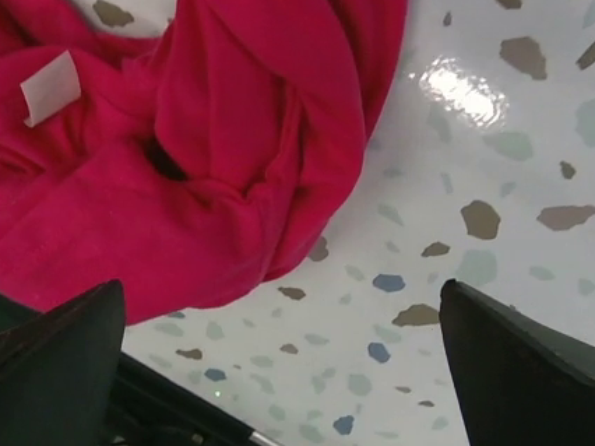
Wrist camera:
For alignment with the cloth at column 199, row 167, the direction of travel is left.
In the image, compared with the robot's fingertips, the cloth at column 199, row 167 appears higher.
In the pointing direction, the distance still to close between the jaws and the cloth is 8 cm.
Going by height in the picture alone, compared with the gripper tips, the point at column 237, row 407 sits lower.
